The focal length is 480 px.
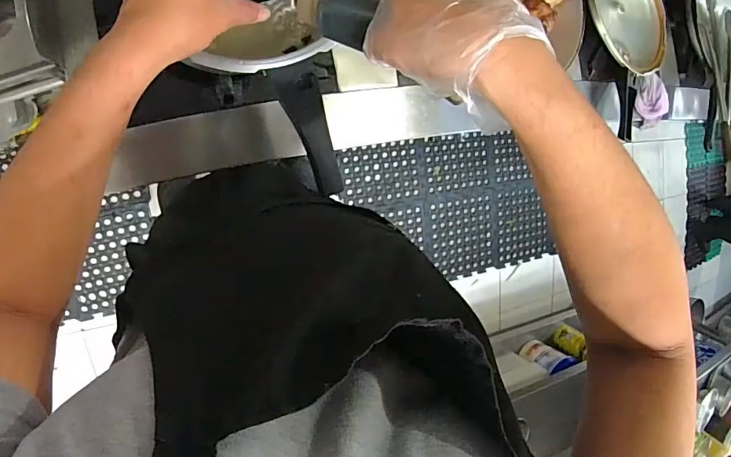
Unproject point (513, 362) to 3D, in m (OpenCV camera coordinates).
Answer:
(0.566, 0.468, 1.681)

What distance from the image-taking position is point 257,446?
20.4 cm

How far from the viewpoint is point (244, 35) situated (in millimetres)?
533

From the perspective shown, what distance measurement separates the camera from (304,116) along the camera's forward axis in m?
0.490

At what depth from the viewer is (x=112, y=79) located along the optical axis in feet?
0.996

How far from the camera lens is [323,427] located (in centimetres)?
23.6

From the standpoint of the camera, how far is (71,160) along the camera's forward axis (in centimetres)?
29.5

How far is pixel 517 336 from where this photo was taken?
1828 millimetres

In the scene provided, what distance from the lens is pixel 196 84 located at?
0.573m

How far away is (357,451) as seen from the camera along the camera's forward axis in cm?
22.0
